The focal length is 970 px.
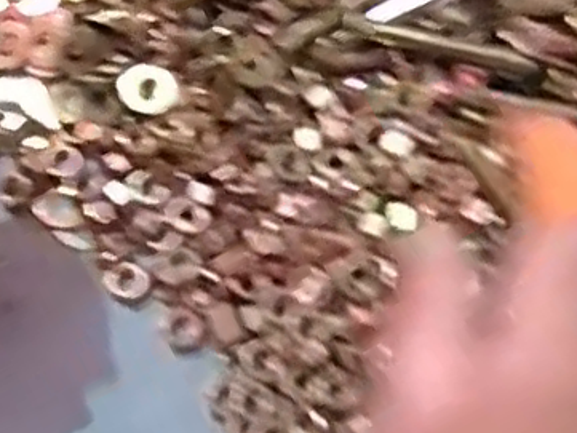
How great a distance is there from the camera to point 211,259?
1.008ft

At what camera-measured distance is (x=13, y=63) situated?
318 millimetres

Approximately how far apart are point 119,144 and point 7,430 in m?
0.097

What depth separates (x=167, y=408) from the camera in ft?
0.986

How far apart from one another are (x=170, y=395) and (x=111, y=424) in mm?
20

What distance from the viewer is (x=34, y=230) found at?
0.311m

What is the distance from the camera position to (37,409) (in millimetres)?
293

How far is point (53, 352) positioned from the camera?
11.80 inches

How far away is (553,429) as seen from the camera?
0.200 meters

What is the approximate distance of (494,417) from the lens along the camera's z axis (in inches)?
8.09

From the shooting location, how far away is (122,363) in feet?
0.993

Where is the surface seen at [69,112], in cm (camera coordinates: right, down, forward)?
(-7.4, -3.5, 31.8)

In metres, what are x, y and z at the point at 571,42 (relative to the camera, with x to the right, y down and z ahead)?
(0.086, -0.055, 0.319)

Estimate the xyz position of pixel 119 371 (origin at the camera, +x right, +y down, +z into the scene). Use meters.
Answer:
(-0.054, 0.048, 0.302)
